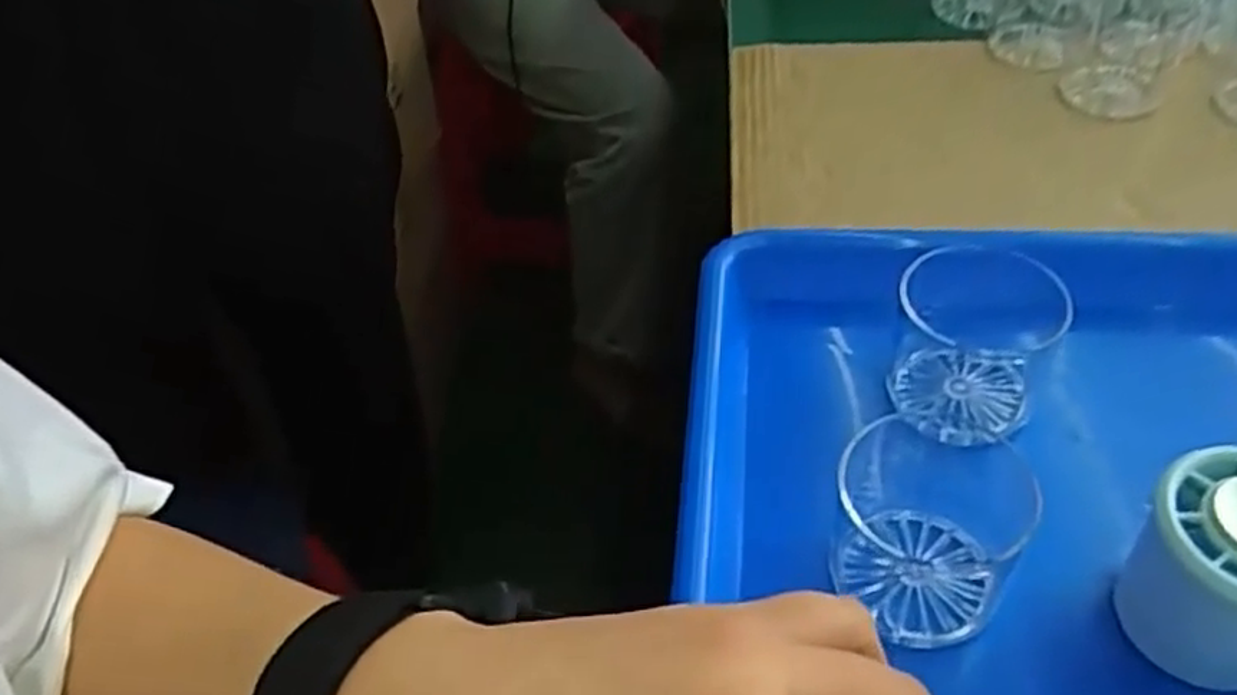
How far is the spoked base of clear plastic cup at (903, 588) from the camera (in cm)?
32.8
